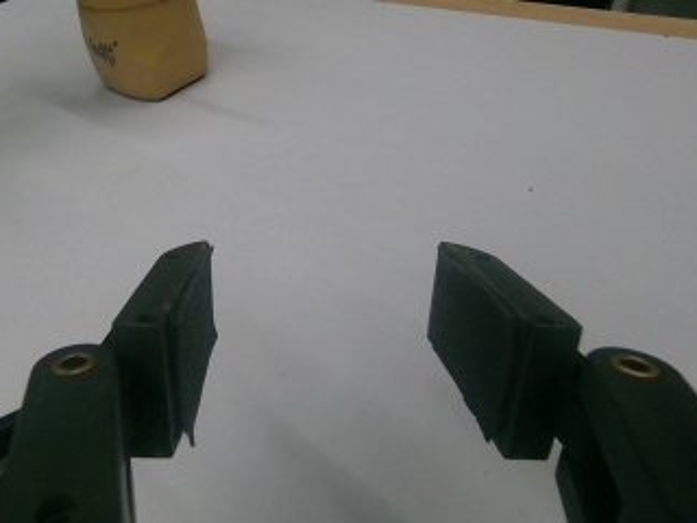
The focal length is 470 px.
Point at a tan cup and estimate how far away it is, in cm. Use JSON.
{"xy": [142, 33], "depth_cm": 28.1}
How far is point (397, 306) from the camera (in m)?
0.17
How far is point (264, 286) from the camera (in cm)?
18.7
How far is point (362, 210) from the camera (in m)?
0.21
